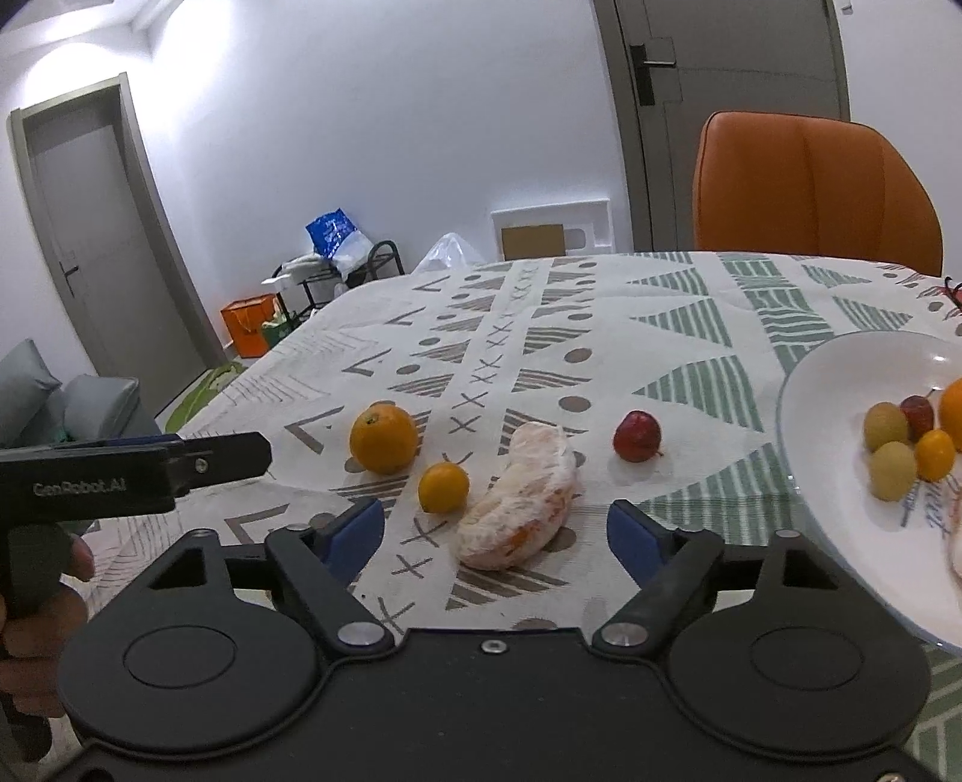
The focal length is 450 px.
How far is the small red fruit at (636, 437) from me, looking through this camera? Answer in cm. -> 20.8 centimeters
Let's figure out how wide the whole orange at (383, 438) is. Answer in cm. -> 3.9 centimeters
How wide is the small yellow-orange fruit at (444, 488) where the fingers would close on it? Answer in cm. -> 2.5 centimeters
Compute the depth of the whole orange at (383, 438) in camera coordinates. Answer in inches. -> 9.3 inches
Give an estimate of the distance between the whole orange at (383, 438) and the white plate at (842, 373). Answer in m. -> 0.253 meters
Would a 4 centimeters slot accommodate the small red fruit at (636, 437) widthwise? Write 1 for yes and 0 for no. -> 1
